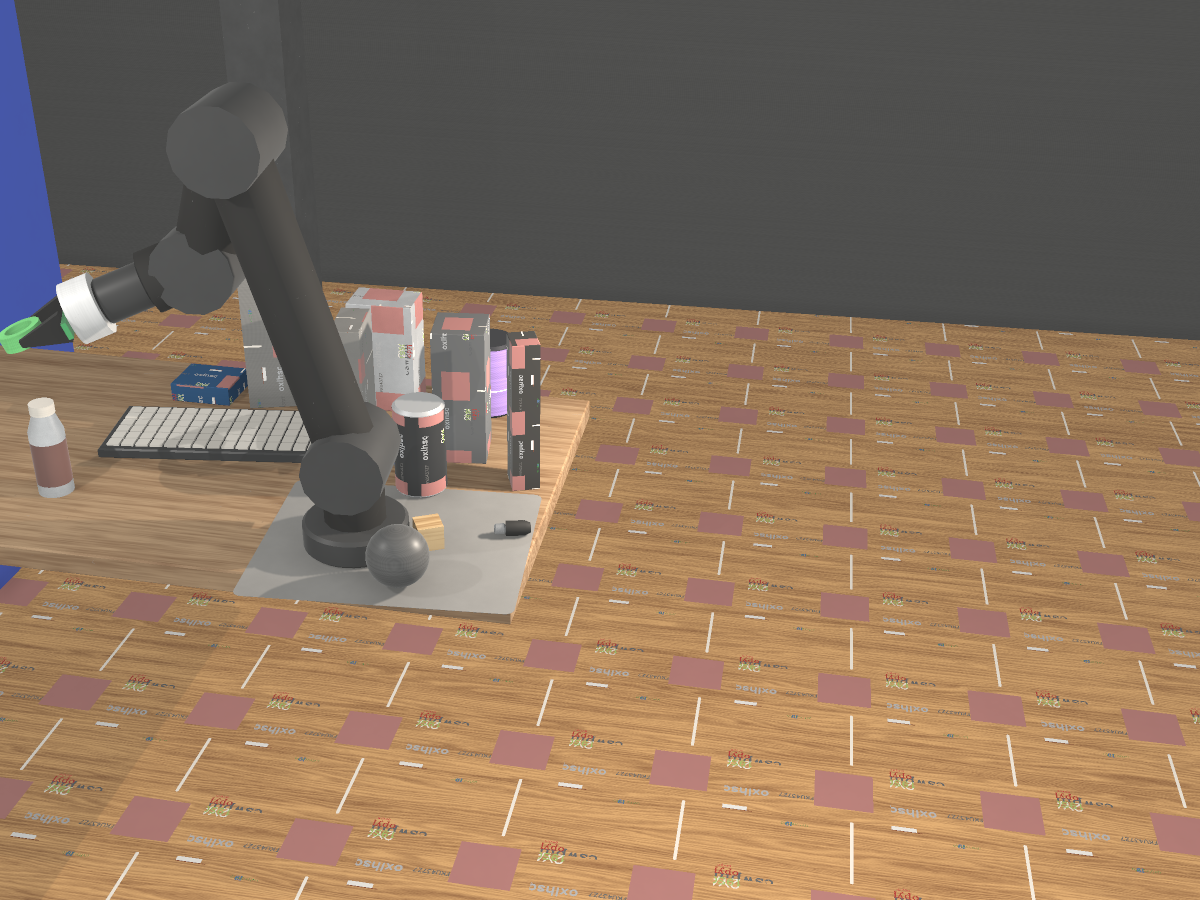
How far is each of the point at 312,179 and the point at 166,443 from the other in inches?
44.47

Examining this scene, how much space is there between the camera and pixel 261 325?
1.884m

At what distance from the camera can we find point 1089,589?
313.4 cm

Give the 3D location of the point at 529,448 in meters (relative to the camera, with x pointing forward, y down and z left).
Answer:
(1.725, -0.002, 0.090)

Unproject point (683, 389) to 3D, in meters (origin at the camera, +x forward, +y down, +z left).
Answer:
(4.026, -0.179, -0.247)

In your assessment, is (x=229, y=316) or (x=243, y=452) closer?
(x=243, y=452)

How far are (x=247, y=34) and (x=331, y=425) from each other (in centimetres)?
134.0

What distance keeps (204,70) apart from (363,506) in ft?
10.864

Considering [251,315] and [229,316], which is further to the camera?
[229,316]

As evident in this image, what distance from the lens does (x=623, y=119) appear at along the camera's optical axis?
14.223 ft

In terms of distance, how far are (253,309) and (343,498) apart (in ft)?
1.475

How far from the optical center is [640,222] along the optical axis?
4.488 m

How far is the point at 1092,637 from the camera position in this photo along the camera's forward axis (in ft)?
9.734

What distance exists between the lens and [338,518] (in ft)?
5.179

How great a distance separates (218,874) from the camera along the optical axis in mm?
2297

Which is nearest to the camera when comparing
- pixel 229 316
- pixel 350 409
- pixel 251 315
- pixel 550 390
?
pixel 350 409

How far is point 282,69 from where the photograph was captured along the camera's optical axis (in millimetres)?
2585

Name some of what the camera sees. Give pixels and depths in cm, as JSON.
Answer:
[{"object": "bottle", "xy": [49, 450], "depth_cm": 167.5}, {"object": "keyboard", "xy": [208, 435], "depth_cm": 182.8}]
